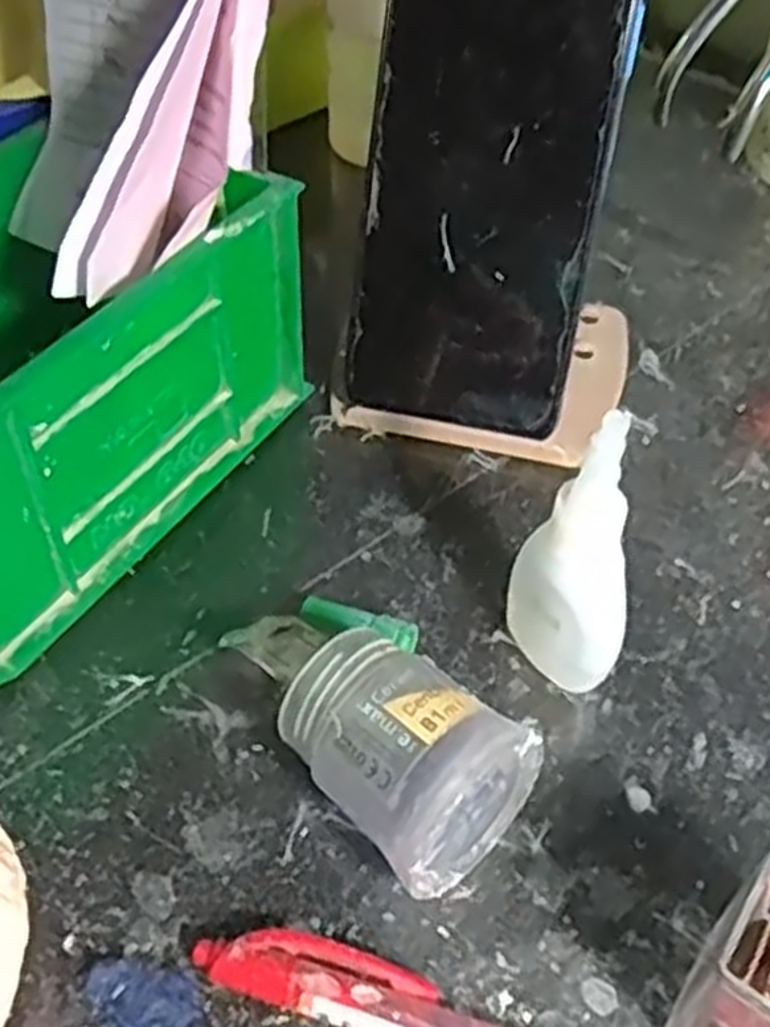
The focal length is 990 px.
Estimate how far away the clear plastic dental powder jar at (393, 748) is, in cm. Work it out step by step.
Opposite edges: (312, 654), (498, 842)
Actual size ≈ 6.4 cm
Size in the image = √((498 - 312)² + (842 - 654)²) = 264 px
Distance = focal length · actual size / size in the image = 990 · 6.4 / 264 = 24.0 cm
